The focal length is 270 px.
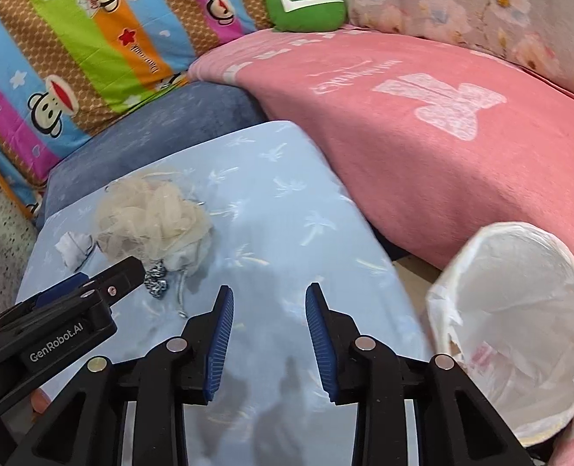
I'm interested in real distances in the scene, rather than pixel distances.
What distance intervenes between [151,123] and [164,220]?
0.628 metres

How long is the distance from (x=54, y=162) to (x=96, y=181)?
40.9cm

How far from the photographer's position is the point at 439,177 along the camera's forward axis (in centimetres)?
33.7

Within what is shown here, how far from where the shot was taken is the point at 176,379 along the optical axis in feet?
0.212

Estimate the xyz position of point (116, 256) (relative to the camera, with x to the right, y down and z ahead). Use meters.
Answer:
(-0.217, 0.031, 0.293)

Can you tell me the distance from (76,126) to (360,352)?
3.502 feet

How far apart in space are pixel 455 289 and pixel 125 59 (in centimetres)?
107.9

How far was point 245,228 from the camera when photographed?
1.097ft

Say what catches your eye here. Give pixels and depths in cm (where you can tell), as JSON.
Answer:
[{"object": "white-lined trash bin", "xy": [526, 319]}, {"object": "table", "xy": [288, 207], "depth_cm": 34.3}]

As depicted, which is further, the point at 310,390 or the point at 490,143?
the point at 490,143

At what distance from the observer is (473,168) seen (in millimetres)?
289

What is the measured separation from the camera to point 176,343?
0.250ft

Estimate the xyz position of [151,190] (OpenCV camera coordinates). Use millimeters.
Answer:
(-165, -52, 296)

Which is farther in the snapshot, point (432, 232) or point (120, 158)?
point (120, 158)

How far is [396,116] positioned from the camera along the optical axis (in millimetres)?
367

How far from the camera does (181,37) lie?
75.7 cm

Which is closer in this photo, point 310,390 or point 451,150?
point 310,390

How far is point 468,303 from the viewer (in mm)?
351
